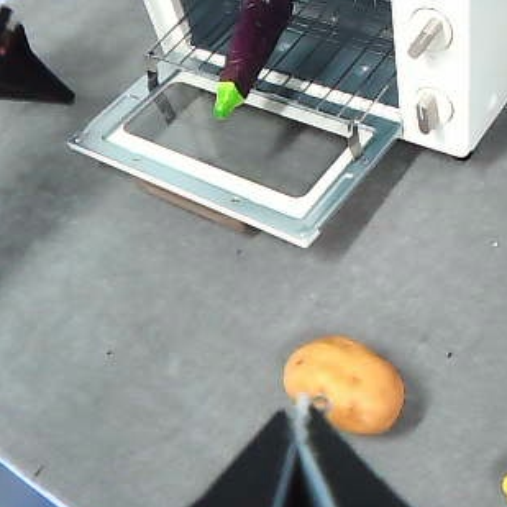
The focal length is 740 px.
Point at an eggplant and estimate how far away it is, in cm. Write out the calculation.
Position in the image: (256, 40)
Edge pixels: (231, 38), (269, 54)
Size in pixels = √((269 - 231)² + (54 - 38)²) = 41 px
Actual size ≈ 3.7 cm
Distance from the camera = focal length × actual size / size in pixels = 740 × 3.7 / 41 = 66.8 cm
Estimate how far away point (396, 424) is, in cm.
54.5
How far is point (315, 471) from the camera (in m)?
0.10
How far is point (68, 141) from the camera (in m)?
0.79
